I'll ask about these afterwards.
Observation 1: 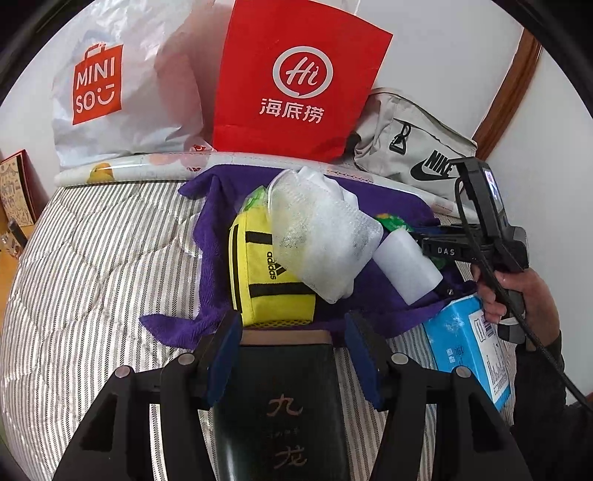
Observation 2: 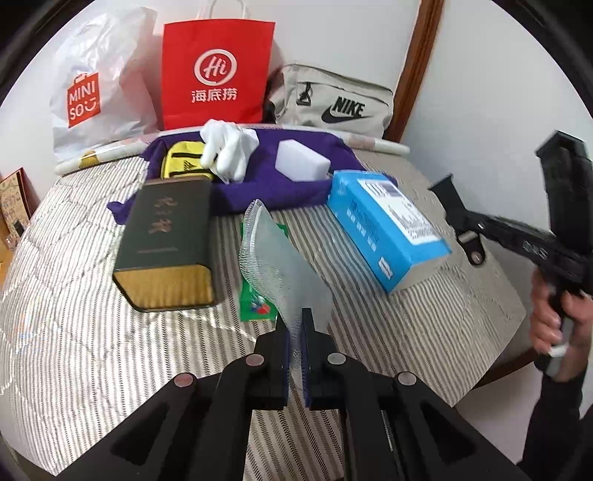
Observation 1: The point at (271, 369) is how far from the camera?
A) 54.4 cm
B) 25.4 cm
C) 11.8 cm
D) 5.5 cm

C

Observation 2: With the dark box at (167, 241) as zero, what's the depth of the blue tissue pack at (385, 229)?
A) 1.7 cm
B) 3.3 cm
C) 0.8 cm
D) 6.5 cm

D

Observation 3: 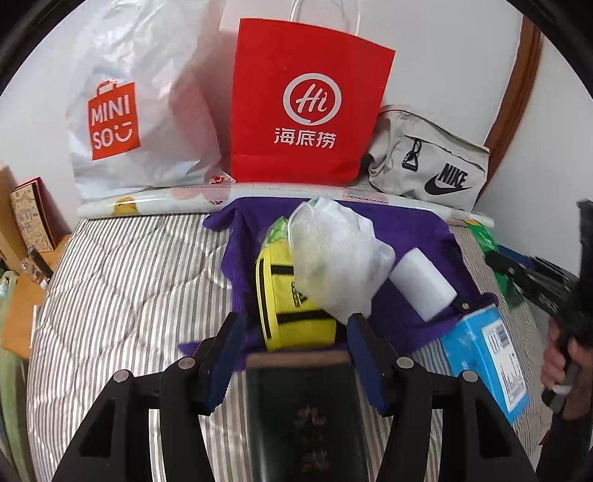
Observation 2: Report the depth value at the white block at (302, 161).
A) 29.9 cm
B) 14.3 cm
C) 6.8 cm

A

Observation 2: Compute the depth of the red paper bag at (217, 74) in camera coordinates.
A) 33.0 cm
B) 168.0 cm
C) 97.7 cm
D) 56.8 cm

A

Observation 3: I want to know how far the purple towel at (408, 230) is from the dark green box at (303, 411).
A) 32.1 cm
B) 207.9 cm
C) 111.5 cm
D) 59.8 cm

A

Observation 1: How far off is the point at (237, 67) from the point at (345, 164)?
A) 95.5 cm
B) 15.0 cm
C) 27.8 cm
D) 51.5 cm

C

